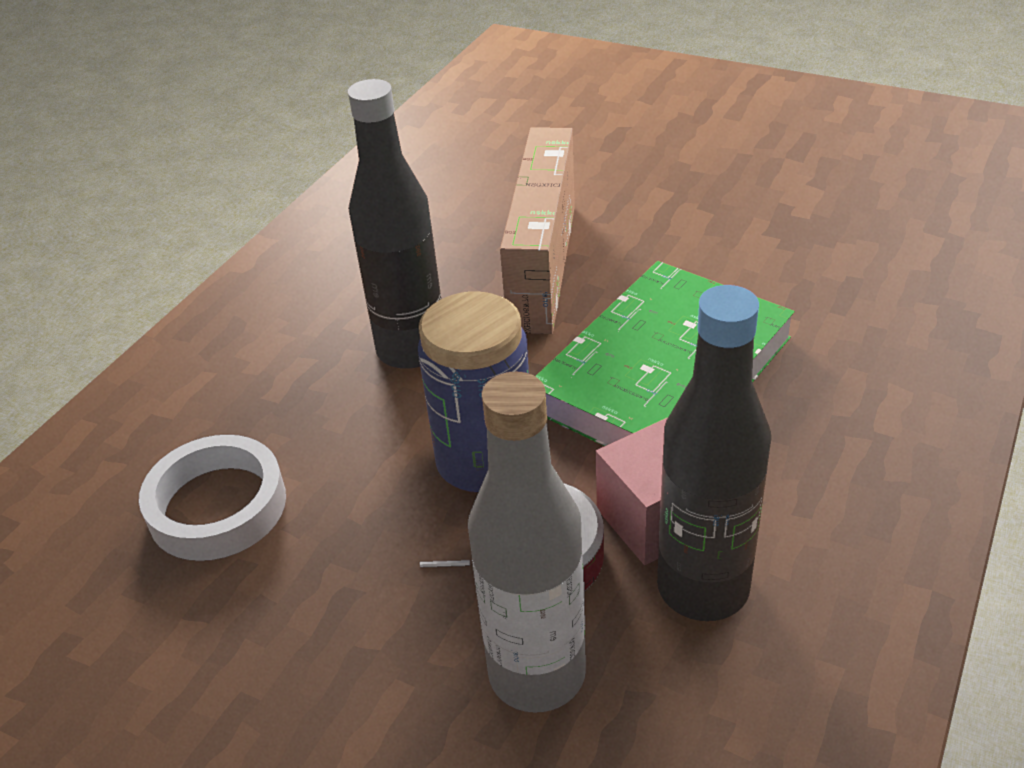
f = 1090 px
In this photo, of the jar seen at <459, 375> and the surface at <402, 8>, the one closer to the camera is the jar seen at <459, 375>.
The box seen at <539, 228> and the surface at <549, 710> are 389 millimetres apart.
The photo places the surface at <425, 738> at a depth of 638 millimetres.
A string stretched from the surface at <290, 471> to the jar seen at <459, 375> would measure 182 millimetres.
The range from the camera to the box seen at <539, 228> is 870 millimetres.
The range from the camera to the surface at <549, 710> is 647 millimetres.
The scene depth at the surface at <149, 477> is 777 millimetres.
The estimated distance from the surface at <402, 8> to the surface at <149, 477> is 2684 millimetres.
